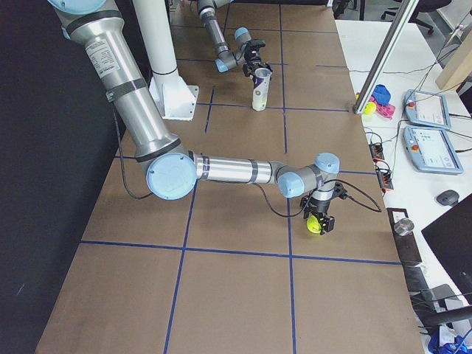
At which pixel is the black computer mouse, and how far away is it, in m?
(448, 198), 1.230 m
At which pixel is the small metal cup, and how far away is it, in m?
(403, 226), 1.083 m
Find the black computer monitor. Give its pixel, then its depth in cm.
(450, 236), 88.1 cm
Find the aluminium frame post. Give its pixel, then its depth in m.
(402, 16), 1.029 m
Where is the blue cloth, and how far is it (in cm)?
(380, 93), 167.9 cm
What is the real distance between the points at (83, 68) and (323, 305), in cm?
126.9
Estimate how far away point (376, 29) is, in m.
2.147
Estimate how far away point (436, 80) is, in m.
1.755
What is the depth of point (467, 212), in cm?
80.7
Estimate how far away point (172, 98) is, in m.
1.371
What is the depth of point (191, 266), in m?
0.983
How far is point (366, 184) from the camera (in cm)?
118.9
